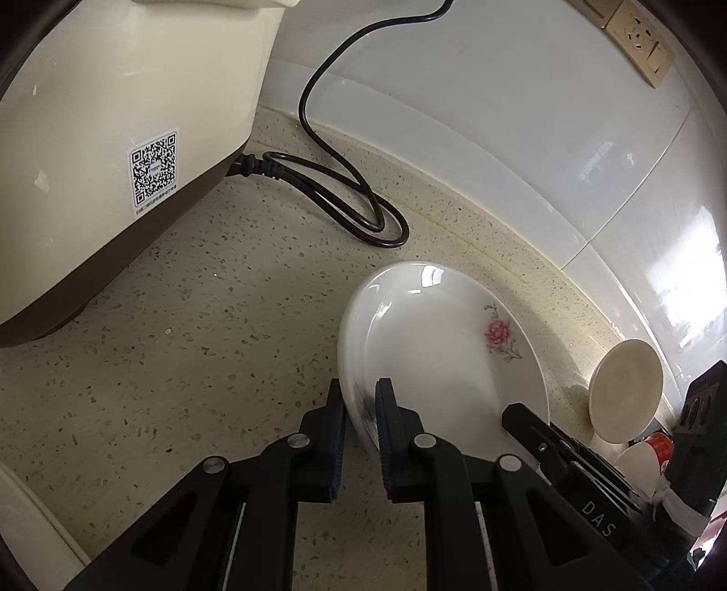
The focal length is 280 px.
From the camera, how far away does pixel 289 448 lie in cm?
7.2

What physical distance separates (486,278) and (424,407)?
172mm

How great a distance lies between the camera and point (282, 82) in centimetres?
20.2

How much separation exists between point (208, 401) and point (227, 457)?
0.083 feet

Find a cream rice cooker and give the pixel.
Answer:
(105,150)

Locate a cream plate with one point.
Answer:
(625, 391)

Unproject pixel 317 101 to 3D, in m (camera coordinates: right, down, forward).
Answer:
(-0.040, -0.207, 0.215)

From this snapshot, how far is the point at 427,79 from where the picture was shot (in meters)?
0.180

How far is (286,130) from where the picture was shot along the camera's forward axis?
23.3 centimetres

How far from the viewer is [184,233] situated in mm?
146

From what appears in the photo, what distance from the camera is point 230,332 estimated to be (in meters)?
0.126

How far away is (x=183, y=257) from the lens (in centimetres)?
13.7

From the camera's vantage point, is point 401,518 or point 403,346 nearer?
point 401,518

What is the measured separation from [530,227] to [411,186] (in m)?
0.142

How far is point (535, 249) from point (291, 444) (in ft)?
1.063

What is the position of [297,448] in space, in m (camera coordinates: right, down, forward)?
(-0.017, 0.039, 0.073)

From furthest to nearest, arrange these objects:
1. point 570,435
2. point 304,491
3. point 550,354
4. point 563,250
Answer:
1. point 563,250
2. point 550,354
3. point 570,435
4. point 304,491

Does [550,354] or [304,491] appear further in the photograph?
[550,354]

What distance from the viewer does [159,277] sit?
12.3 cm
